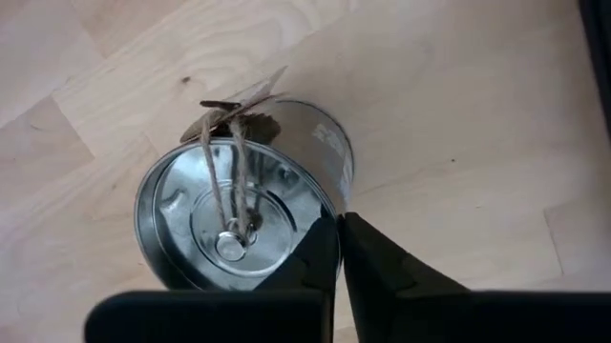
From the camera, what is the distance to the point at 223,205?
0.10 meters

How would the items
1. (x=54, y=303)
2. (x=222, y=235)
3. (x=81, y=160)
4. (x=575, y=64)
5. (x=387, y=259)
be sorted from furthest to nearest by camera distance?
(x=54, y=303)
(x=81, y=160)
(x=575, y=64)
(x=222, y=235)
(x=387, y=259)

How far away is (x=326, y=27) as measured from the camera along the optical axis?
5.05 inches

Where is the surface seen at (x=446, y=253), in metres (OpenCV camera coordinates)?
(0.067, 0.039, 0.152)

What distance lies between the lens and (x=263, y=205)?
4.10 inches

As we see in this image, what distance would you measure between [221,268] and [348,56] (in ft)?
0.33

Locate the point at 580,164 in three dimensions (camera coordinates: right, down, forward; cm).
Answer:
(12.1, -0.5, 13.6)

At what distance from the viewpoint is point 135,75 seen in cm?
13.8

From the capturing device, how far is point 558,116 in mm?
132

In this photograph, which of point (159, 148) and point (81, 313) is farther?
point (81, 313)

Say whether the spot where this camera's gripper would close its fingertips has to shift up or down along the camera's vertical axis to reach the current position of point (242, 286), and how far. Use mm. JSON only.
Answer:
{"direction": "down", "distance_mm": 23}

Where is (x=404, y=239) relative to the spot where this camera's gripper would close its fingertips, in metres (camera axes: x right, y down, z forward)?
(0.036, 0.013, 0.042)

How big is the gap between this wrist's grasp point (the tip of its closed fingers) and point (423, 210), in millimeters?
57

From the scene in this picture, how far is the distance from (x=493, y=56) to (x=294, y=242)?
4.37 inches

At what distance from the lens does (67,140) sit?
0.15 metres

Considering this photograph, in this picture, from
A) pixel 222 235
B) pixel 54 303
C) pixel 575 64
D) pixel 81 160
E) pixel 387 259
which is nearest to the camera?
pixel 387 259

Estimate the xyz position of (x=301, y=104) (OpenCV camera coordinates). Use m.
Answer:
(-0.004, -0.031, 0.137)

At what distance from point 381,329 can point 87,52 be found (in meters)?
0.16

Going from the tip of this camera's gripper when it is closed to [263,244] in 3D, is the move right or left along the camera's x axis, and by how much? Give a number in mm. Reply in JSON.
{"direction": "left", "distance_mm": 26}

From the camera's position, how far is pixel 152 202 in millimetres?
108

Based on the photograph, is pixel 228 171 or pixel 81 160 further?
pixel 81 160

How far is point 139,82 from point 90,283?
0.12 metres

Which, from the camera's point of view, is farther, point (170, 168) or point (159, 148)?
point (159, 148)

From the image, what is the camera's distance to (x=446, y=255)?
5.98 inches

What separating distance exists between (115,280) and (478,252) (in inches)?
7.54

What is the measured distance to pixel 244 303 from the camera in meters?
0.04

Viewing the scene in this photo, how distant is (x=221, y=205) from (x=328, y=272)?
0.05 metres
